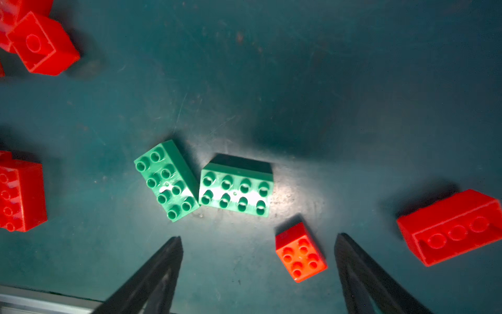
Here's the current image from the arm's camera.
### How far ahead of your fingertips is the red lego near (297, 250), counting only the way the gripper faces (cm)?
4.1 cm.

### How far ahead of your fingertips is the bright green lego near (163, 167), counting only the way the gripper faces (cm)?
7.1 cm.

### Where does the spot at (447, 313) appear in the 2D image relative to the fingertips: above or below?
Below.

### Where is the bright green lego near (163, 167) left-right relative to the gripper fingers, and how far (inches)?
Left 3.0 in.

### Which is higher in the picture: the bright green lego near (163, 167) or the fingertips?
The bright green lego near (163, 167).

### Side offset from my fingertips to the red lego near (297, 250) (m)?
Right 0.043 m.

